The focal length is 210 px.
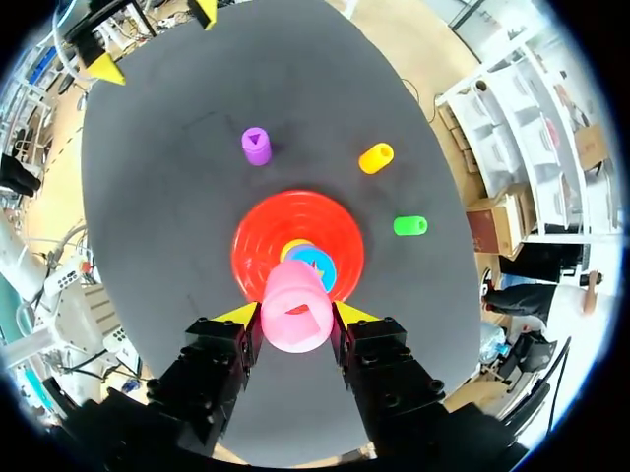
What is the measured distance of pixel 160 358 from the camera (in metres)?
0.256

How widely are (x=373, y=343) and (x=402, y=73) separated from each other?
170.5 cm

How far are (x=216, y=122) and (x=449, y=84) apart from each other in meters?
1.961

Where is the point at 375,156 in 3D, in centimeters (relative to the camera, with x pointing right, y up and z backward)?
(9.2, 9.3, -24.4)

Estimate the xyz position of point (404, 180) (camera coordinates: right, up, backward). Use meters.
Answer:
(0.157, 0.077, -0.293)

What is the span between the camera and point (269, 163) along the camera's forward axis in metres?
0.273

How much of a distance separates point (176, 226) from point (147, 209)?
6.5 cm

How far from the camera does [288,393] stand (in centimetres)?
27.8

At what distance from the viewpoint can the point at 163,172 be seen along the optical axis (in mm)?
257

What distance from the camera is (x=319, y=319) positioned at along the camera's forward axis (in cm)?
10.0

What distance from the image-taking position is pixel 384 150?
0.793 ft

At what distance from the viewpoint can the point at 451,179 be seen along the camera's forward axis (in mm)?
303

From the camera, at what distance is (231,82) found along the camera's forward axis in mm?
265

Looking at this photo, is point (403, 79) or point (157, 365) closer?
point (157, 365)

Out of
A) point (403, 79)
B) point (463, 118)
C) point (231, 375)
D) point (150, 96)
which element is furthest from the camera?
point (403, 79)

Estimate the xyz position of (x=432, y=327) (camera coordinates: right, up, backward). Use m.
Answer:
(0.241, -0.184, -0.302)

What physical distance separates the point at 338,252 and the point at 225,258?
149 millimetres

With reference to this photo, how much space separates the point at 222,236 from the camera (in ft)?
0.877

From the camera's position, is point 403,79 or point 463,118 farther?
point 403,79

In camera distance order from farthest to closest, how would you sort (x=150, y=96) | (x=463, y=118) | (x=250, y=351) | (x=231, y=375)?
(x=463, y=118)
(x=150, y=96)
(x=250, y=351)
(x=231, y=375)

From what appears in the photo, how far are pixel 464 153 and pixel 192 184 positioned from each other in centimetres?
164.4

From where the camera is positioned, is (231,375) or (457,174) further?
(457,174)

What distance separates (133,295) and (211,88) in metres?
0.372
